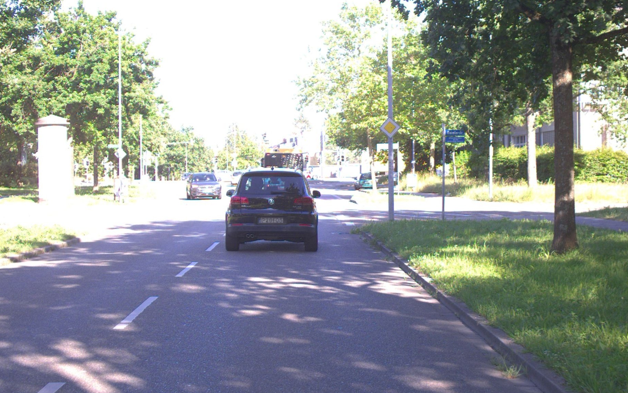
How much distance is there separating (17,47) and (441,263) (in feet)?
48.2

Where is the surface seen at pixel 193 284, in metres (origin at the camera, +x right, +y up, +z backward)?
(-1.70, -1.23, -16.49)

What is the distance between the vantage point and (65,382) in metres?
8.61

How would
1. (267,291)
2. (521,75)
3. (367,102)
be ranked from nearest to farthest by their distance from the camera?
(267,291)
(521,75)
(367,102)

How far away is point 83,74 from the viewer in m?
61.6

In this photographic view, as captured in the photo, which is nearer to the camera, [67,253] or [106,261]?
[106,261]

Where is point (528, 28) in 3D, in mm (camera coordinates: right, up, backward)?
(3803, 2960, -20839)

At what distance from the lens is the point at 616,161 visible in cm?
6373

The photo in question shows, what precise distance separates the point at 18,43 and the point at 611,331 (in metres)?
21.2

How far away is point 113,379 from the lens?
892 centimetres

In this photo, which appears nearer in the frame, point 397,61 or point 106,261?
point 106,261

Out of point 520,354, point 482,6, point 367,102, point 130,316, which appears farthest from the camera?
point 367,102

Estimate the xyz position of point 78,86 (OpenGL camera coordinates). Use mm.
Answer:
(-12489, 5800, -62319)

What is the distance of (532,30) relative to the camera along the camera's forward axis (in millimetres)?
18660

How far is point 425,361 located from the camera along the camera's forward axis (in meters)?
9.81

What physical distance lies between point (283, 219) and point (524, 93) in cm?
577

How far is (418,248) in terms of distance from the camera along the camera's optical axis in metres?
21.1

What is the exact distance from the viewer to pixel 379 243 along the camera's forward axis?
2613cm

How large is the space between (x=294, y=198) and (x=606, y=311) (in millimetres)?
11359

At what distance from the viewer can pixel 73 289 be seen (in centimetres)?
1594

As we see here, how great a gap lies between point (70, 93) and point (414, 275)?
4569cm

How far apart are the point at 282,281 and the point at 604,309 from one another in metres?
6.51

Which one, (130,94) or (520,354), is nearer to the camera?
(520,354)
